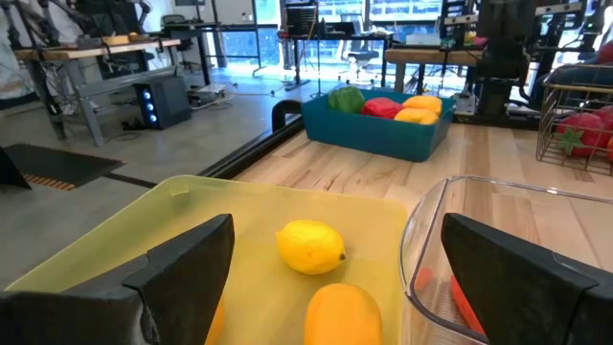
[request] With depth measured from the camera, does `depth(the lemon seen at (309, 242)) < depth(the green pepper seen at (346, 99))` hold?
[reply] Yes
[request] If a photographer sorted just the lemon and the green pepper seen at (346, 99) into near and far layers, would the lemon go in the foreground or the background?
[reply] The foreground
